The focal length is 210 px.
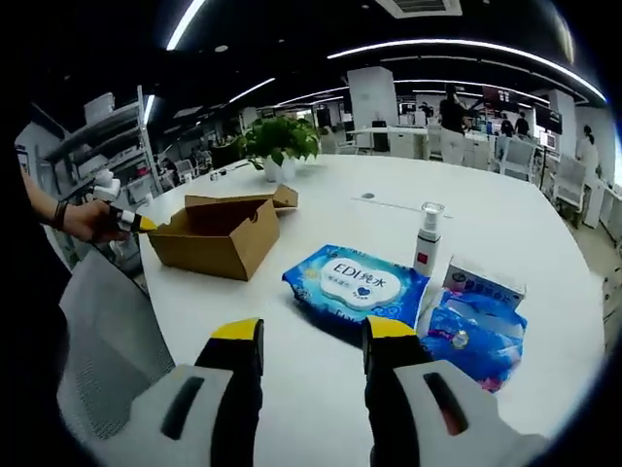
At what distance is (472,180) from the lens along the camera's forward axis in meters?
0.59

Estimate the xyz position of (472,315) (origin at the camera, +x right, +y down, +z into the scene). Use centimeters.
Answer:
(15.7, 8.4, 14.1)

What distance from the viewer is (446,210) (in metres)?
0.43

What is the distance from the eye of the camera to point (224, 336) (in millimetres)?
82

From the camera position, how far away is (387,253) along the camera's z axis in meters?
0.34

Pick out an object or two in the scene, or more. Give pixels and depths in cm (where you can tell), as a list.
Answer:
- small white carton [483, 285]: 17.1 cm
- shoe box [216, 233]
- counter [486, 233]: 32.3 cm
- plant [275, 146]: 74.5 cm
- blue wet-wipe pack [358, 285]: 24.2 cm
- pump spray bottle [426, 238]: 22.7 cm

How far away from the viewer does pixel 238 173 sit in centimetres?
125.4

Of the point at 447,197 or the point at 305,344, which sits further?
the point at 447,197

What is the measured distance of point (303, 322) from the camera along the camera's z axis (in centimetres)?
25.0

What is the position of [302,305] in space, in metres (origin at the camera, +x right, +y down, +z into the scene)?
(-0.013, 0.107, 0.275)

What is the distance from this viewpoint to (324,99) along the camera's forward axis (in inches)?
201.79

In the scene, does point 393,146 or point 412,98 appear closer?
point 393,146

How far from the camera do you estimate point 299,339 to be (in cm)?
22.8

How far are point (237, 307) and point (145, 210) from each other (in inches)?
51.50

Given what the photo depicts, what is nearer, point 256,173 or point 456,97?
point 256,173

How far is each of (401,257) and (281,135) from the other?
639 millimetres

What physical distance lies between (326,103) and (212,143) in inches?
138.46

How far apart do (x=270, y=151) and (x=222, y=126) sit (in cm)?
562.7
